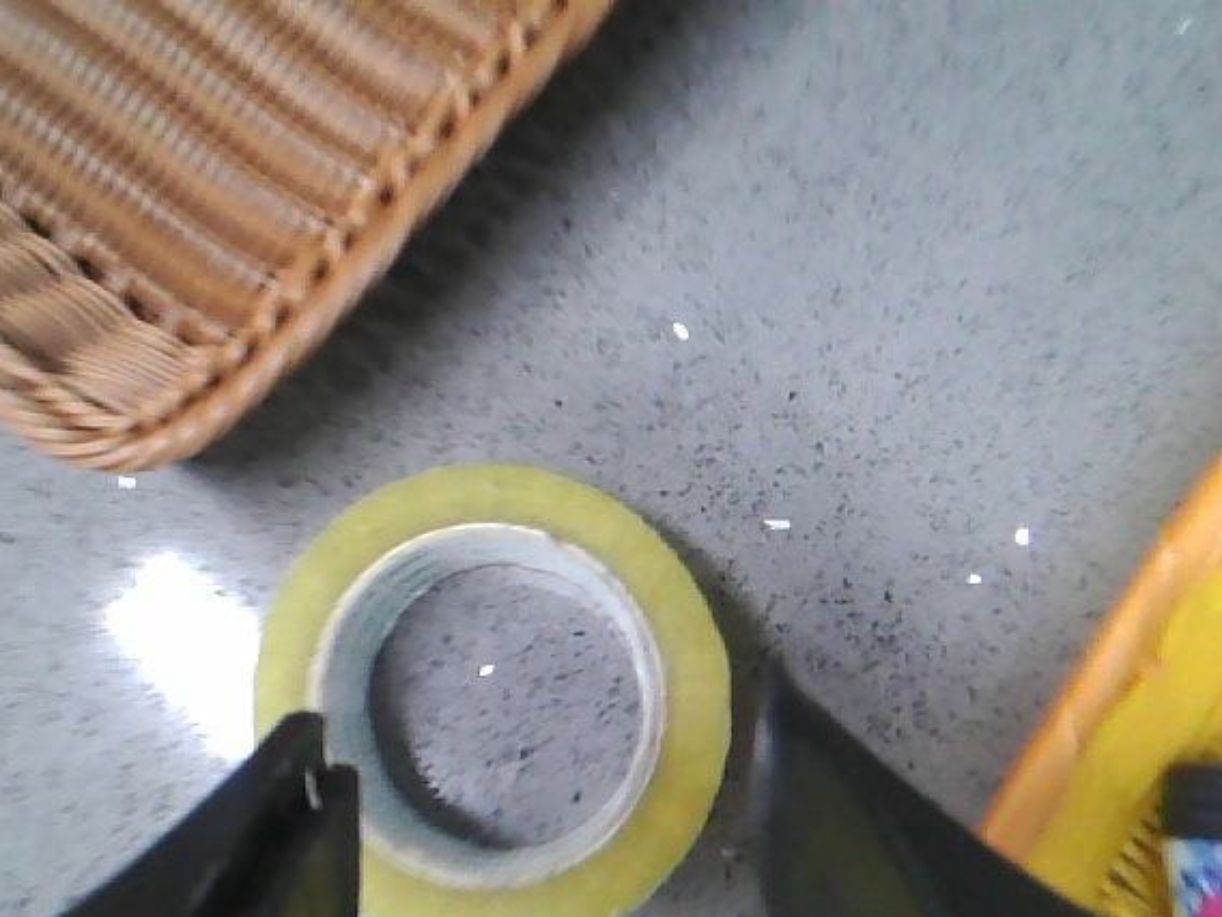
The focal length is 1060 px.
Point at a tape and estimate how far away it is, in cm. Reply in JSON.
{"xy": [450, 892], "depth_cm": 23.3}
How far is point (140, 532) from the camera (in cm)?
30.3
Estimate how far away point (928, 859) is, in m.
0.079
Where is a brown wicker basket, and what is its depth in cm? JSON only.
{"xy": [125, 205], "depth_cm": 30.7}
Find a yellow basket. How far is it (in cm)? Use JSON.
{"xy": [1076, 808], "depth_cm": 22.5}
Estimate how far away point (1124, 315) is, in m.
0.299
